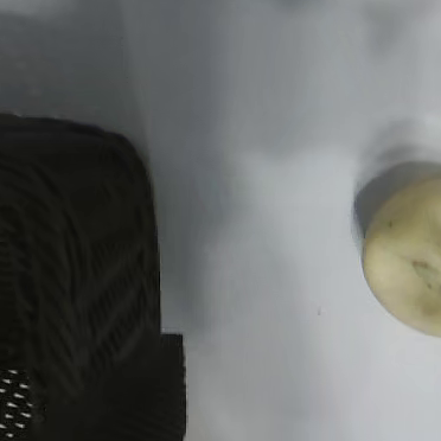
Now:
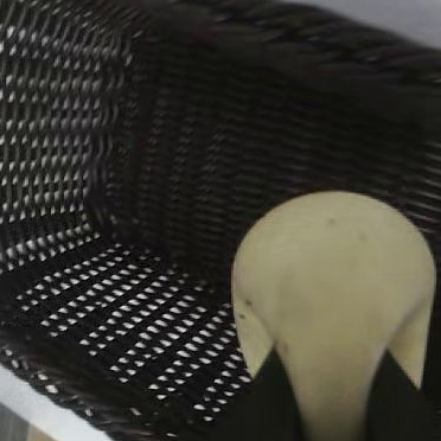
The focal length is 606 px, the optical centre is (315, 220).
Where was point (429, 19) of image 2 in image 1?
out of view
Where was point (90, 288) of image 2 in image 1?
out of view
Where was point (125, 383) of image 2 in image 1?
out of view
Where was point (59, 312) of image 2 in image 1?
out of view
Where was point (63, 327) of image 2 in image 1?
out of view
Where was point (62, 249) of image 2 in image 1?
out of view
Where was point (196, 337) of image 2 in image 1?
out of view
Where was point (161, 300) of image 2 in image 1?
out of view
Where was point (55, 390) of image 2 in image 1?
out of view
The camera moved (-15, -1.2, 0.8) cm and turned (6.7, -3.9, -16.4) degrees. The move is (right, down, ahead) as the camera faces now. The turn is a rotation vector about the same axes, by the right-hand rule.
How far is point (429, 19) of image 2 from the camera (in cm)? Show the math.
Match in image 1: out of view, so can't triangulate
Depth ≈ 28.6 cm
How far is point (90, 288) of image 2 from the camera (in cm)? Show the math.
Match in image 1: out of view, so can't triangulate
Depth ≈ 31.4 cm
